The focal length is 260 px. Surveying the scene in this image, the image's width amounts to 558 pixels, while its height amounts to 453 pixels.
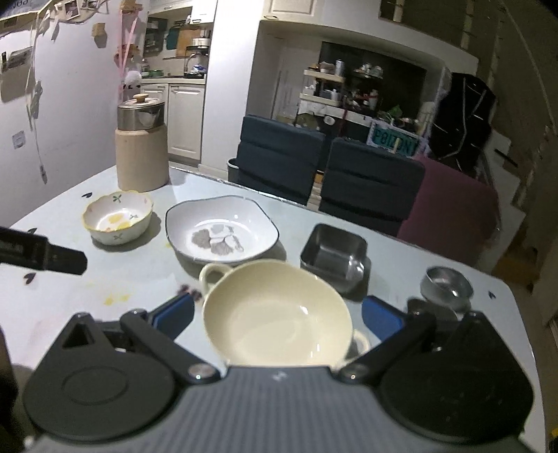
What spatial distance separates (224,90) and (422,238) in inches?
78.11

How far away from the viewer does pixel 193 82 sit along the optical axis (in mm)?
2003

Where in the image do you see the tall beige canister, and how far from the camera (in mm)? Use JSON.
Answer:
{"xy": [141, 153], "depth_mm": 515}

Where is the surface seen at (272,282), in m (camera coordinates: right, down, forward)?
(-0.006, 0.059, 0.369)

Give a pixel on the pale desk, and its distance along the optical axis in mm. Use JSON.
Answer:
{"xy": [105, 279], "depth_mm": 351}

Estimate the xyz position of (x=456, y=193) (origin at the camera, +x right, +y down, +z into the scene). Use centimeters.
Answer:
(123.8, -32.5, 147.3)

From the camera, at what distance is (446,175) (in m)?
1.445

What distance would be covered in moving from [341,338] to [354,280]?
0.388 feet

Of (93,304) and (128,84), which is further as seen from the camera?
(128,84)

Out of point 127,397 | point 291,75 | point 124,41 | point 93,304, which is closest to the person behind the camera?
point 127,397

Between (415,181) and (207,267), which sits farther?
(415,181)

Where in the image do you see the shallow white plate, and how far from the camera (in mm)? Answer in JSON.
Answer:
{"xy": [221, 228], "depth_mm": 506}

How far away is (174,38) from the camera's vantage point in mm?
2199

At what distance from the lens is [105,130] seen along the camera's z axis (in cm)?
91.8

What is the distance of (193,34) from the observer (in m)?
2.085

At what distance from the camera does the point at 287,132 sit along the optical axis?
0.922 meters

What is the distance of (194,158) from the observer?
2.424 meters

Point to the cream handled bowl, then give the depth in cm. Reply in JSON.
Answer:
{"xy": [277, 314], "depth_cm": 36.0}

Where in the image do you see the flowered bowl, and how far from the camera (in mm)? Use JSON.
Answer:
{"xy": [119, 218], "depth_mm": 459}

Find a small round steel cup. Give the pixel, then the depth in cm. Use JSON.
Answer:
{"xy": [446, 282], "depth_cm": 43.1}

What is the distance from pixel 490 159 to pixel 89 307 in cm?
226.1

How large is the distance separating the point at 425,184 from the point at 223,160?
1.721 metres

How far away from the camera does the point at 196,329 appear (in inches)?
12.41
